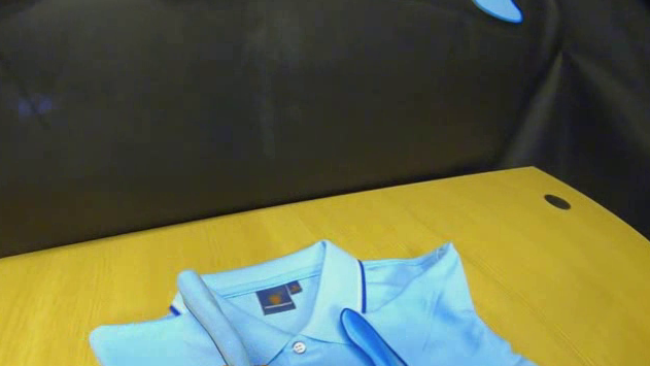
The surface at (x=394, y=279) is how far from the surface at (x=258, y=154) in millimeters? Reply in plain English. About 206 mm, straight-line.
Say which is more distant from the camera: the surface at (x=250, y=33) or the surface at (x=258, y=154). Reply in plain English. The surface at (x=258, y=154), by depth.
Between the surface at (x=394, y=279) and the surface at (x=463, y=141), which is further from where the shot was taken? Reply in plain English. Farther: the surface at (x=463, y=141)
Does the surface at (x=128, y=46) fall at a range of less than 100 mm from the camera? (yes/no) No.
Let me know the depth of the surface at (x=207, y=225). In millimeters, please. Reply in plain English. 361 mm, roughly.
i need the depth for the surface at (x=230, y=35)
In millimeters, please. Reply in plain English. I'd estimate 287 mm.
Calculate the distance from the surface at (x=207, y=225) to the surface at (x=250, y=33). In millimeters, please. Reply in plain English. Around 247 mm.
